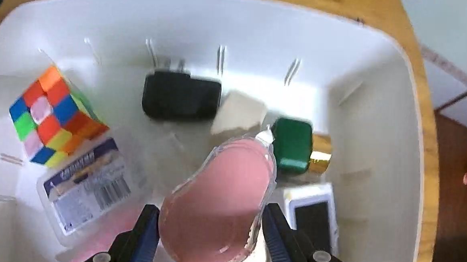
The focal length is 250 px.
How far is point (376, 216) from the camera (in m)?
0.145
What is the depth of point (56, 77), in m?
0.149
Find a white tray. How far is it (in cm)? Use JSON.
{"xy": [361, 55], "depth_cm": 14.8}
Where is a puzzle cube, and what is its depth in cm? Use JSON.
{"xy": [56, 115], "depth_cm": 14.2}
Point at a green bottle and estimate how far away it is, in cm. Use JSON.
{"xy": [293, 150], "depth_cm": 16.0}
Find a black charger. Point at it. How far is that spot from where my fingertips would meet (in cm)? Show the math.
Where the fingertips would meet: at (214, 215), depth ≈ 12.9 cm
Black charger: at (180, 100), depth ≈ 18.3 cm
Ahead = object depth − fingertip depth = 18.3 − 12.9 = 5.4 cm
Right of the fingertips ≈ -2.5 cm
Down from the fingertips ≈ -7.1 cm
Straight-line distance = √(ahead² + right² + down²) = √(5.4² + (-2.5)² + (-7.1)²) = 9.3 cm
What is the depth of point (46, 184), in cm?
15.6
